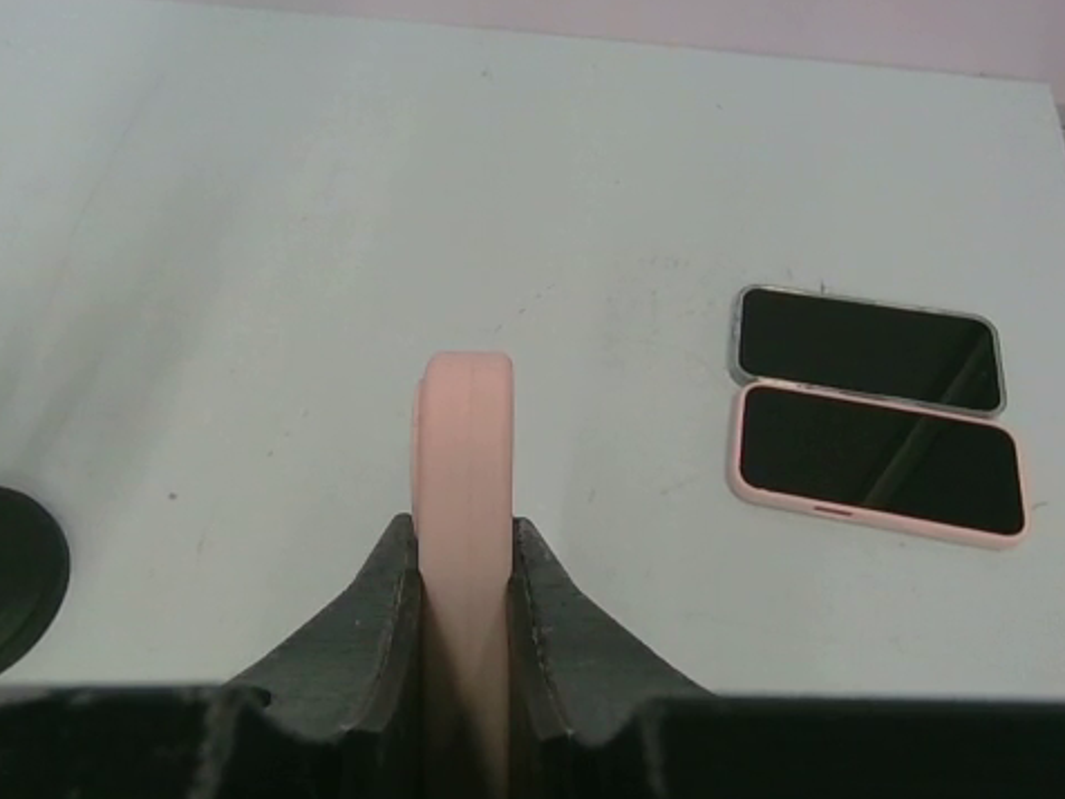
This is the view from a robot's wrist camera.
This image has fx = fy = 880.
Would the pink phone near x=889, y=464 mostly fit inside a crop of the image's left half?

no

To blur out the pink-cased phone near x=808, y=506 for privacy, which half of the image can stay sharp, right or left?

left

